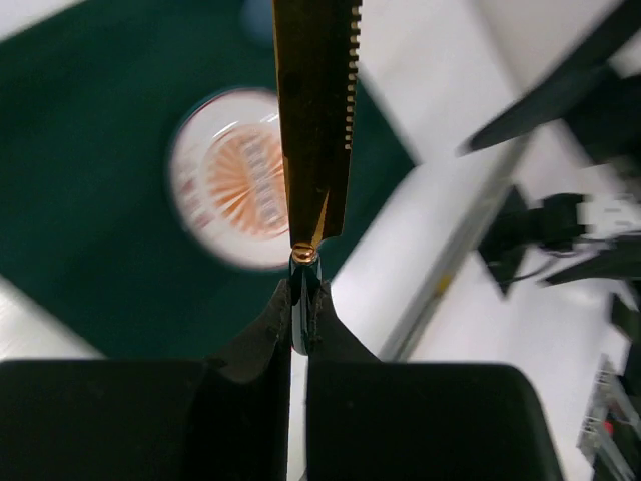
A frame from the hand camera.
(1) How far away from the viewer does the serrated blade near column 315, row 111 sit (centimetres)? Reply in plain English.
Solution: The estimated depth of the serrated blade near column 315, row 111 from the camera is 10.1 cm.
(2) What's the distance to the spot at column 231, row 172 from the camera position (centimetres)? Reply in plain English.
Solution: The distance between the lens and the spot at column 231, row 172 is 41.8 cm.
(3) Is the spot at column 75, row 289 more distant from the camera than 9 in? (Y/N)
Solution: Y
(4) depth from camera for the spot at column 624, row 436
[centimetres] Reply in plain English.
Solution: The spot at column 624, row 436 appears at a camera distance of 91.9 cm.
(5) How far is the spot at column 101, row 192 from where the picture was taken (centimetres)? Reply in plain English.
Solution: The depth of the spot at column 101, row 192 is 34.8 cm.
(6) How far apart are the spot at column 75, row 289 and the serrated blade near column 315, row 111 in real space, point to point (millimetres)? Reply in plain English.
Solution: Measured in 3D, the distance from the spot at column 75, row 289 to the serrated blade near column 315, row 111 is 317 mm.
